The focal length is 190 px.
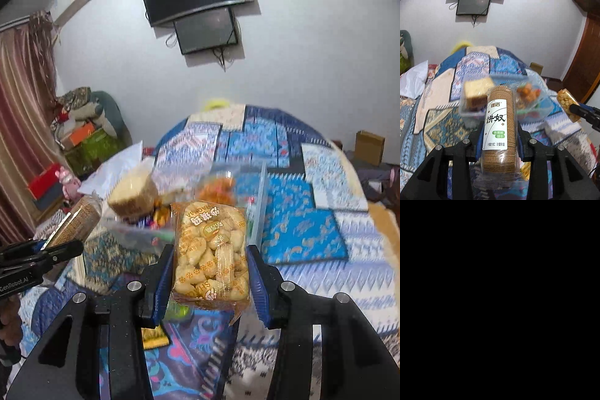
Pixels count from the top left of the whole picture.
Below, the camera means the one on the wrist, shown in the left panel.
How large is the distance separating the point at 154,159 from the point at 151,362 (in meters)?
0.495

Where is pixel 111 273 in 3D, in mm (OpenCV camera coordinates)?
(-152, 124, 284)

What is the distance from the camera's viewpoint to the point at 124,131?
1.618m

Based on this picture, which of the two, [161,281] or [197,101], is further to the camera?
[197,101]

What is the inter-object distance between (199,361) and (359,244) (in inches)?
10.33

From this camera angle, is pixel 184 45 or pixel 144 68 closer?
pixel 184 45

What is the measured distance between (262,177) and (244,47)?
1.192 meters

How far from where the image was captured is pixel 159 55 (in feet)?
3.625

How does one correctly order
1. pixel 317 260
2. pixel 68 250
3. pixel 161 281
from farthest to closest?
pixel 317 260, pixel 68 250, pixel 161 281

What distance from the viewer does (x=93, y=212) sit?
0.187m

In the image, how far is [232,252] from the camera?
107mm

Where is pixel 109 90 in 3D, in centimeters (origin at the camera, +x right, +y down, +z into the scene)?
(-85.0, -101.4, 140.8)

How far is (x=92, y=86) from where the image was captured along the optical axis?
1410 mm

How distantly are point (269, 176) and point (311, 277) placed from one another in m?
0.260

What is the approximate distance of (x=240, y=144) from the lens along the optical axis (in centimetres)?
49.1

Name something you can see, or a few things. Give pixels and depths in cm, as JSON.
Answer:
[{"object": "patchwork quilt", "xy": [307, 221], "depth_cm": 26.4}]

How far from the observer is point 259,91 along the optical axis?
3.647ft

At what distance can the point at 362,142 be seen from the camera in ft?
2.650
